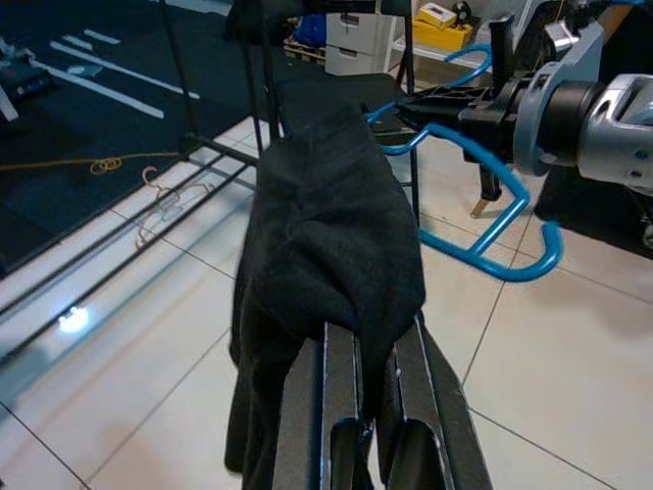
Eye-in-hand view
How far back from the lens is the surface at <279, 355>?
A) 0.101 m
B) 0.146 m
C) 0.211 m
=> A) 0.101 m
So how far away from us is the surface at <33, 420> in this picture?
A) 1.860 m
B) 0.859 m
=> B) 0.859 m
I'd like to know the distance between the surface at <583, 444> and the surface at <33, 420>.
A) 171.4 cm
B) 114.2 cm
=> B) 114.2 cm
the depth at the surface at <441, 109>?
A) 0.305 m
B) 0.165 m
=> A) 0.305 m
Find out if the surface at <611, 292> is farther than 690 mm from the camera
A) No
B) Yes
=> B) Yes
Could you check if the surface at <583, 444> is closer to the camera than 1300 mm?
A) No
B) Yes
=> B) Yes
